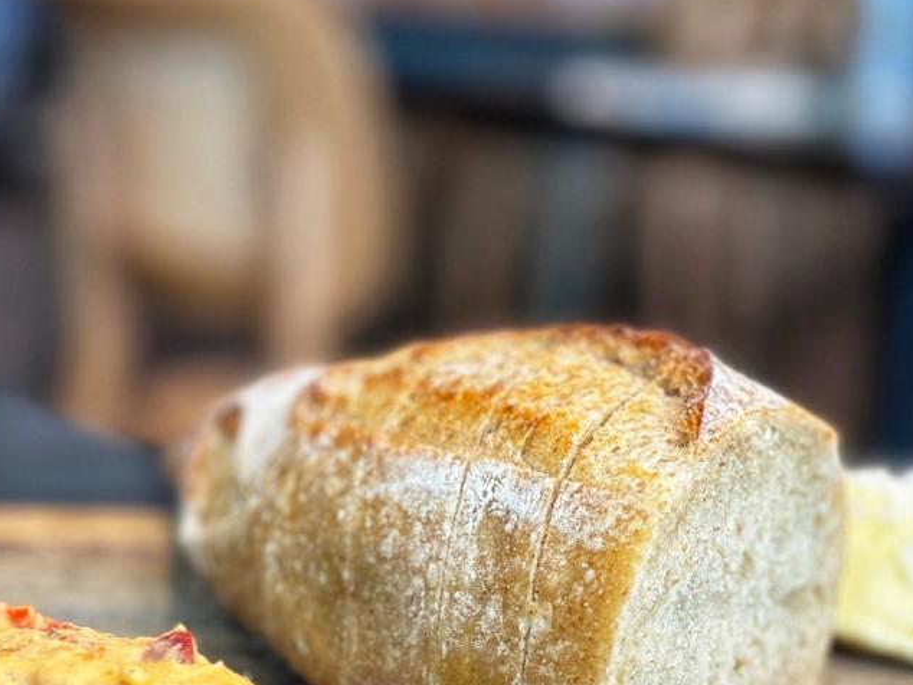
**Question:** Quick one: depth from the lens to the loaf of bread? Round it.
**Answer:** ~37cm

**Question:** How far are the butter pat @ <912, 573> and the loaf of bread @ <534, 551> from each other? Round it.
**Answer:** ~8cm

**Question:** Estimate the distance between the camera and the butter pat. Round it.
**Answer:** ~43cm

